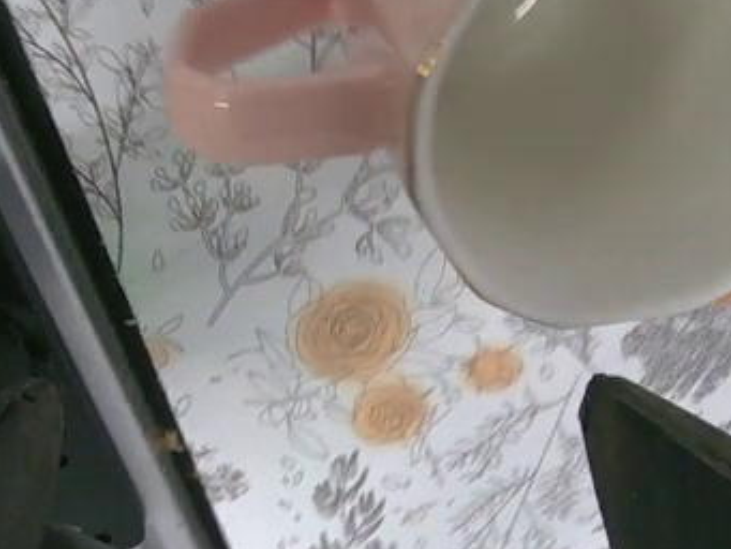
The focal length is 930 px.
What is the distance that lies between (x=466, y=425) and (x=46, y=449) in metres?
0.221

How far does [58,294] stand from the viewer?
270 millimetres

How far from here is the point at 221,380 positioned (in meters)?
0.305

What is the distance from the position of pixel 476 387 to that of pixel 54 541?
0.605 ft

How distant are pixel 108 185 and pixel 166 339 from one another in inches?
2.27

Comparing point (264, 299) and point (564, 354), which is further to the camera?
point (564, 354)

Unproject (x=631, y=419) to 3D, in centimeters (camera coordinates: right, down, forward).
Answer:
(3.6, 1.9, 12.6)

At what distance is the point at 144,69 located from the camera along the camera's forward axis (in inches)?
9.49

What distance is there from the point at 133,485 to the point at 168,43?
152mm

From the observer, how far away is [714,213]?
176 mm

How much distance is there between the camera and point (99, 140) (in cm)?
24.9

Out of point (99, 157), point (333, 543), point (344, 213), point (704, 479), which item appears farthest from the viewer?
point (333, 543)

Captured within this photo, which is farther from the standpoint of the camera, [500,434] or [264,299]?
[500,434]

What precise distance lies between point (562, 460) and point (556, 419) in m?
0.023

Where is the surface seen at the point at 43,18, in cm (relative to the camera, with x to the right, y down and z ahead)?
(-8.0, -6.4, 22.8)

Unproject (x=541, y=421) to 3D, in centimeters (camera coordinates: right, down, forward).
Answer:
(6.5, 5.5, 34.8)

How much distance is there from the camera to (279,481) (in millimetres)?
336

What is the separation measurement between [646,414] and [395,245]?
172mm

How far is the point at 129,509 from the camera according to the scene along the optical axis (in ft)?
1.035

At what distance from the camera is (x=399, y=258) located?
0.293m

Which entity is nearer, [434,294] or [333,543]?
[434,294]

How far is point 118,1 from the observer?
0.753 feet

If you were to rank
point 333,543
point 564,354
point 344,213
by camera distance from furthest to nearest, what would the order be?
point 333,543 → point 564,354 → point 344,213
